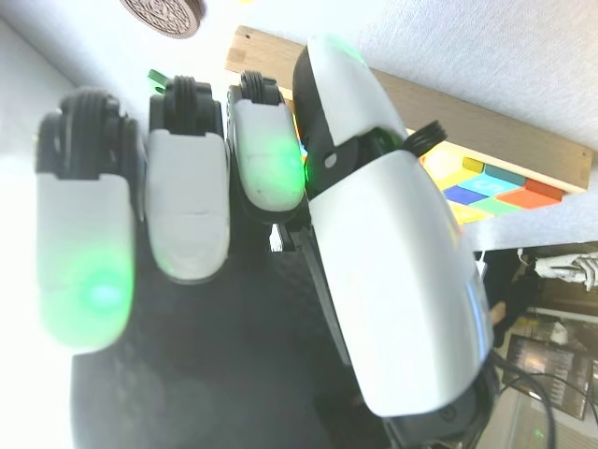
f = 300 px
How far away does point column 572, row 71 sit from the point where this was shot? (in inches) Digits only.
Answer: 5.3
How much distance separates the camera from point column 487, row 190? (in inches) Digits only.
Answer: 8.2
From where this photo was taken, how far away is point column 566, row 205? (in inches) Digits only.
Answer: 10.7
What distance separates point column 490, row 180 from point column 566, row 205? (in inches) Digits only.
Answer: 6.0
Camera-wise, point column 592, row 83 or point column 462, row 180, which is closer?
Answer: point column 592, row 83
